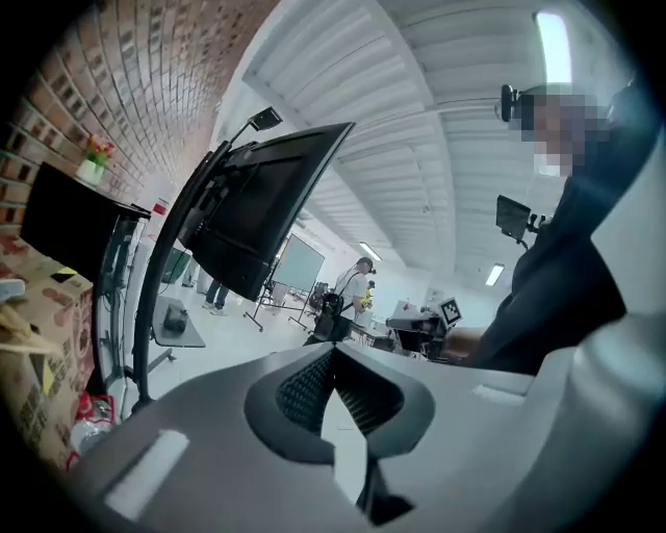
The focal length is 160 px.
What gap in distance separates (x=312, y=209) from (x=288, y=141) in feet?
11.215

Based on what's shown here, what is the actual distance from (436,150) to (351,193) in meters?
1.484

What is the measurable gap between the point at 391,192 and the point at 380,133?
1029mm

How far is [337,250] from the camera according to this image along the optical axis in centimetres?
487.4

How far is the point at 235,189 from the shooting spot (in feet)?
1.671

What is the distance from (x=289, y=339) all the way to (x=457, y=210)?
3397 mm

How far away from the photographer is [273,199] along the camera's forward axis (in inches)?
16.20

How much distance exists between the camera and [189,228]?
51.4 centimetres

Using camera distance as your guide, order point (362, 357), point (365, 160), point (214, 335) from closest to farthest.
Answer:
1. point (362, 357)
2. point (214, 335)
3. point (365, 160)

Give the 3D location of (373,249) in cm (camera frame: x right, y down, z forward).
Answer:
(125.5, -49.2, 452.5)

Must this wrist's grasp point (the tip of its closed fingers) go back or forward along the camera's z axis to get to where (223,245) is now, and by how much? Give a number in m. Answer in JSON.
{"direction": "forward", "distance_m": 0.312}

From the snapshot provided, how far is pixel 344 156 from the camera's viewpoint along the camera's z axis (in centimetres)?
201.3

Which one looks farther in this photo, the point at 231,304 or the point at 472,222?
the point at 231,304

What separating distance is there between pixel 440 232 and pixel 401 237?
40.33 inches

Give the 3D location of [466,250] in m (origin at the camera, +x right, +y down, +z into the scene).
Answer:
(2.890, -0.332, 2.715)

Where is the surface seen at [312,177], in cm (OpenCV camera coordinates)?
(-5.0, -24.9, 40.6)

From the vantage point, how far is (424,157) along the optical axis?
1.494m

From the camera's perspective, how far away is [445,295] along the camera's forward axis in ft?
11.841

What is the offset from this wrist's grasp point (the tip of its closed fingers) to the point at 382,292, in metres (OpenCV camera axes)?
(1.506, 0.709, 4.309)

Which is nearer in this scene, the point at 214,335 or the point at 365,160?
the point at 214,335

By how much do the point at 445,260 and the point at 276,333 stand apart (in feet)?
13.812

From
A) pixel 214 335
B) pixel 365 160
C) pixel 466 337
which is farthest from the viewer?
pixel 365 160

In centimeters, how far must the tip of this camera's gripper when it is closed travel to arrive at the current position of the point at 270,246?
32.0

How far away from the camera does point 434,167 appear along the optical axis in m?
1.535

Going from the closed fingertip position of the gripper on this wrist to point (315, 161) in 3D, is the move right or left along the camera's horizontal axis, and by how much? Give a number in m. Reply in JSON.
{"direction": "left", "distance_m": 0.051}

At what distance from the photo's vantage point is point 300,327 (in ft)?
10.870

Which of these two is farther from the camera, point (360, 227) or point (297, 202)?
point (360, 227)
